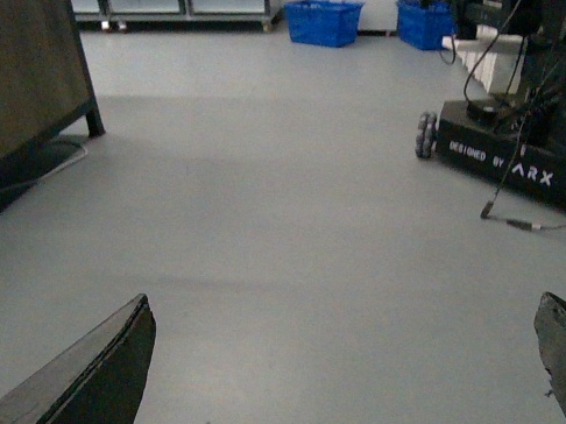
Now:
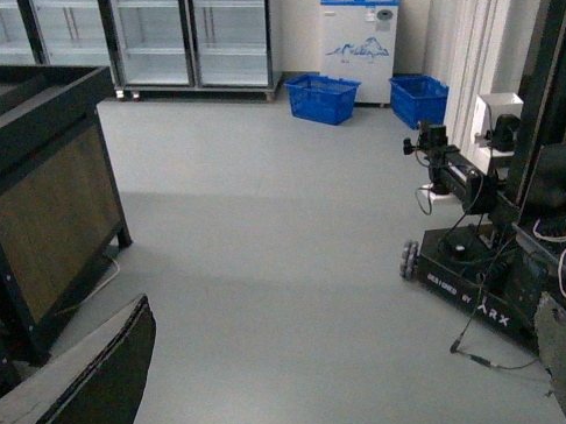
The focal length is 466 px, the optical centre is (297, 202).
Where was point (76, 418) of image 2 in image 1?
on the gripper
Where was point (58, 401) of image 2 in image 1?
on the gripper
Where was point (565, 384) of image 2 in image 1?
on the gripper
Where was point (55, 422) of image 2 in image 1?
on the gripper
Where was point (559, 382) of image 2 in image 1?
on the gripper
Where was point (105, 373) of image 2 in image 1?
on the gripper
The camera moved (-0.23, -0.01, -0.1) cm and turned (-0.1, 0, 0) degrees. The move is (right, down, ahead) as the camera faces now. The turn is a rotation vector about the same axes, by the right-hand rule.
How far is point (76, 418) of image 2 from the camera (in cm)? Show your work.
In image 1: it moves with the camera, so can't triangulate
Depth ≈ 7.4 cm
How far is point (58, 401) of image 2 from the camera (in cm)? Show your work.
In image 1: it moves with the camera, so can't triangulate
Depth ≈ 7.0 cm
